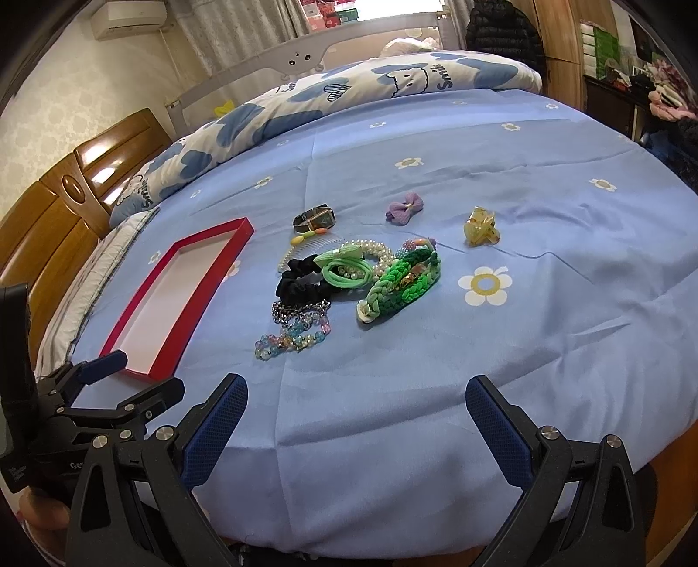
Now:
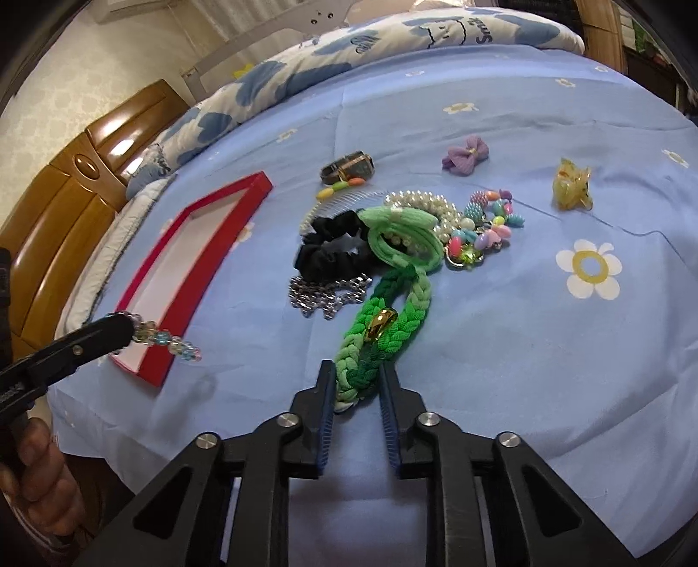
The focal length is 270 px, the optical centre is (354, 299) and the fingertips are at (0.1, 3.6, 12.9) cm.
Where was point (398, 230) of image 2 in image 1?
[343, 263]
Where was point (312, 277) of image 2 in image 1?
[289, 301]
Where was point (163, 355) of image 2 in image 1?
[170, 361]
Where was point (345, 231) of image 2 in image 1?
[312, 270]
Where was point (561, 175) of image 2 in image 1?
[470, 221]
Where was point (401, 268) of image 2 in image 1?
[345, 289]
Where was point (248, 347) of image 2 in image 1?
[244, 350]
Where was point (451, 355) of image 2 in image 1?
[380, 346]
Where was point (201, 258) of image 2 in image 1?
[198, 288]
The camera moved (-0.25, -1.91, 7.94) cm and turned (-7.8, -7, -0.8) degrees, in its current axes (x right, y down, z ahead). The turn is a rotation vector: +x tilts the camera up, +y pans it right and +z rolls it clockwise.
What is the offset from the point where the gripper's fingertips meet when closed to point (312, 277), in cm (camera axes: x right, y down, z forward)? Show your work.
Same point in image 1: (289, 301)
Lens distortion: small
Without the rotation = (289, 301) rotated by (7.8, 7, 0.8) degrees = (323, 264)
Parallax in y = 264 - 277 = -13 px
Pixels from centre = 264 - 299 = -35 px
Depth = (focal length * move down - pixels from centre * move ahead) / parallax = (270 * (-1.91) - (-35) * 7.94) / (-13) = (-515.7 - (-277.9)) / (-13) = -237.8 / (-13) = 18.3 cm
Right of the camera = (x - centre x) * depth / focal length = (312 - 354) * 18.3 / 270 = -2.8 cm
Down from the camera = (y - centre y) * depth / focal length = (277 - 299) * 18.3 / 270 = -1.5 cm
From the fingertips = (right, down, depth) - fingertips = (-2.8, -1.5, 18.3) - (0.1, 3.6, 12.9) = (-2.9, -5.1, 5.4) cm
Would the fingertips close on that exact spot? no
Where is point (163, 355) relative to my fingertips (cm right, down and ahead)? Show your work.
Same point in image 1: (170, 361)
Lens distortion: significant, but it mostly cancels in the depth
Without the rotation = (170, 361) rotated by (7.8, 7, 0.8) degrees = (217, 318)
Parallax in x = 217 - 163 = 54 px
Pixels from centre = 217 - 354 = -137 px
Depth = (focal length * move right - pixels from centre * move ahead) / parallax = (270 * (-0.25) - (-137) * 7.94) / 54 = (-67.5 - (-1087.78)) / 54 = 1020.28 / 54 = 18.9 cm
Right of the camera ≈ -16.8 cm
Down from the camera ≈ 4.9 cm
From the fingertips = (right, down, depth) - fingertips = (-16.8, 4.9, 18.9) - (0.1, 3.6, 12.9) = (-16.9, 1.3, 6.0) cm
Would the fingertips close on that exact spot? no
